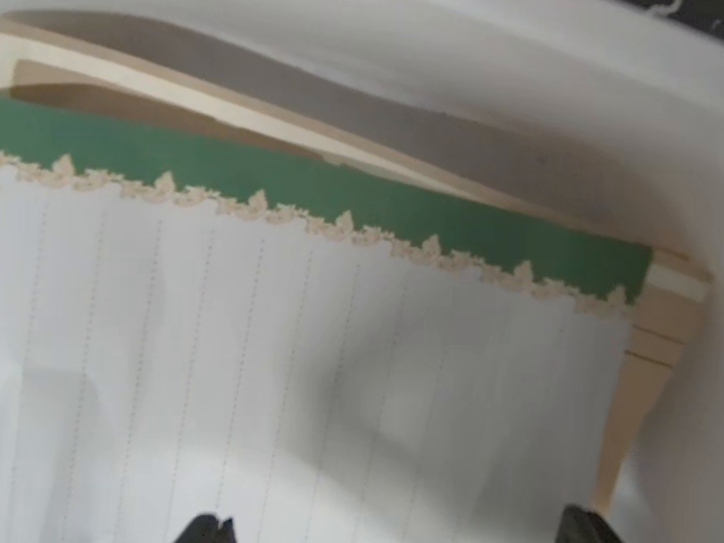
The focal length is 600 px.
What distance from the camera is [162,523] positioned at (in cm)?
12.1

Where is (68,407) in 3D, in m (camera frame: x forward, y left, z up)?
(0.116, 0.053, -0.022)

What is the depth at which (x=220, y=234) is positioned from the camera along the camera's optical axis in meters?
0.11

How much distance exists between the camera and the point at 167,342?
0.368 feet

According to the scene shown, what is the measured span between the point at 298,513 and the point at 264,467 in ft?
0.04

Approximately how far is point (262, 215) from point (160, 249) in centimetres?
1.9

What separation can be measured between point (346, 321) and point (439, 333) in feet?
0.06

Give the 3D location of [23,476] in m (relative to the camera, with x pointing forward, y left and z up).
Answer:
(0.120, 0.062, -0.034)

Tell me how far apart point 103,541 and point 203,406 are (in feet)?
0.10

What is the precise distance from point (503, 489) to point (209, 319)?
0.06 m

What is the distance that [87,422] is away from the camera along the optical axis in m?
0.12

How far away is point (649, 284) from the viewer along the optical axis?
10.9 cm

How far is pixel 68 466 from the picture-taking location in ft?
0.39

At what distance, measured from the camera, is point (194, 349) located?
0.11 metres

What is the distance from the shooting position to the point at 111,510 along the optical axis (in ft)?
0.40

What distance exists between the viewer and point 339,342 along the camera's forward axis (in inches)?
4.41

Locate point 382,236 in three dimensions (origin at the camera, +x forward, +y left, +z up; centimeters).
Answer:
(10.6, -0.4, 0.6)
